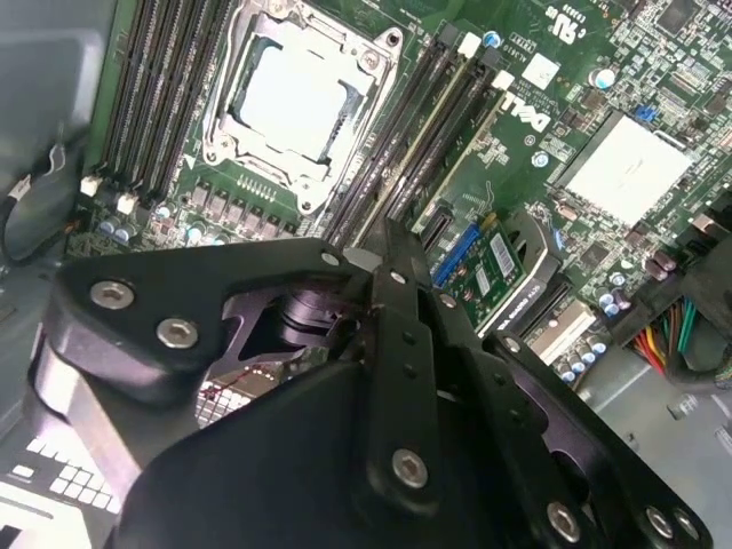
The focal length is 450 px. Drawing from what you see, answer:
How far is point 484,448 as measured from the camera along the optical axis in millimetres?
80

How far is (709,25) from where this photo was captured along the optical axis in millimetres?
194

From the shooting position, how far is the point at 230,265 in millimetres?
93

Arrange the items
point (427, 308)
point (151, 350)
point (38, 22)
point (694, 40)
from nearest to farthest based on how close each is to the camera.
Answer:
point (151, 350) < point (427, 308) < point (38, 22) < point (694, 40)

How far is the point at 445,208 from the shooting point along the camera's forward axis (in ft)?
0.803

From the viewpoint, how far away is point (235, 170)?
0.794 ft

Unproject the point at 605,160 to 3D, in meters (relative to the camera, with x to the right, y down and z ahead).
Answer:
(0.115, -0.053, 0.214)

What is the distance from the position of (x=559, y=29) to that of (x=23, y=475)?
0.967 feet

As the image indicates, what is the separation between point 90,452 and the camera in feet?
0.226

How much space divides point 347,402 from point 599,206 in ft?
0.665

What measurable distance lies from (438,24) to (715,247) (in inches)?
6.72

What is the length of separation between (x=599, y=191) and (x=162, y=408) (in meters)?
0.222

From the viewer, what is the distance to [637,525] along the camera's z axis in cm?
7.8

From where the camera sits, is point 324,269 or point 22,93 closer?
point 324,269

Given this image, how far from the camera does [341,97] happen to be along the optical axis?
21.3 cm

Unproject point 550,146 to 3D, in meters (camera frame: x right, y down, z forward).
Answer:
(0.093, -0.062, 0.225)

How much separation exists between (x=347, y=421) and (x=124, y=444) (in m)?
0.033

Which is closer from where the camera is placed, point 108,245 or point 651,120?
point 651,120

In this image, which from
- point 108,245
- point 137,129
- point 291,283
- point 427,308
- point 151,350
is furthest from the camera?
point 108,245

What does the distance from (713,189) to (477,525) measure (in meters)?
0.243

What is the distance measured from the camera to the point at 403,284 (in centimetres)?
12.7

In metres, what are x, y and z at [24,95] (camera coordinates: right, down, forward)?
(-0.141, -0.073, 0.186)

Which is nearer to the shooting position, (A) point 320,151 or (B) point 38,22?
(B) point 38,22
